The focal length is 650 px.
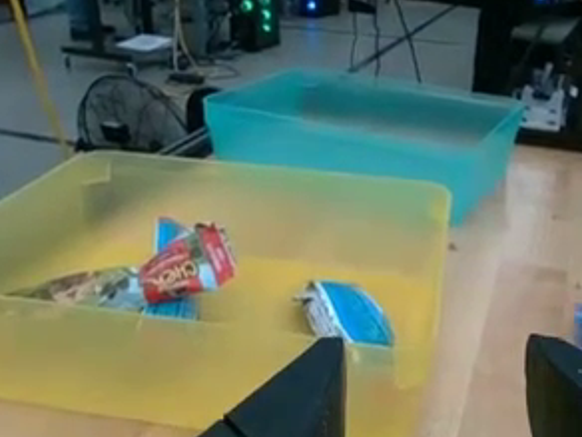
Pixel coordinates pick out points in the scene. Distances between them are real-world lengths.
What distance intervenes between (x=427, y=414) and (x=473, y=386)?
3.7 cm

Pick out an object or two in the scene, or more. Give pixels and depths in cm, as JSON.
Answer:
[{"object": "red-wrapped bar", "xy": [192, 256], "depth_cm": 37.4}]

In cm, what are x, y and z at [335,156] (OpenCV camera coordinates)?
(3.9, -5.1, 54.3)

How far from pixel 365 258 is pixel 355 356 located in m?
0.193

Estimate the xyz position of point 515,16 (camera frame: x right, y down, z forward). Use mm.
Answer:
(378, -339, 1058)

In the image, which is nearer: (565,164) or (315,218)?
(315,218)

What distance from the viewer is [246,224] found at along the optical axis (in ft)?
1.555

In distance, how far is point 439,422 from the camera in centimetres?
32.1

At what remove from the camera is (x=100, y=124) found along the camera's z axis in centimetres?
210.6

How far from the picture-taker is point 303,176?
0.453 m

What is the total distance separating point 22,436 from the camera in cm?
32.1

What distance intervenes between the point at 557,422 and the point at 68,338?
26.4 centimetres

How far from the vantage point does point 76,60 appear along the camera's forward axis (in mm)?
4213

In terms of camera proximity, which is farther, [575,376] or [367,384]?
[367,384]

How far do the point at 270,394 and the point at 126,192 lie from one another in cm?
41.7

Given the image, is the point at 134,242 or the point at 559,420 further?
the point at 134,242

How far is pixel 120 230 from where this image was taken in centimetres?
48.9

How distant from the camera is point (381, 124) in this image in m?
0.712
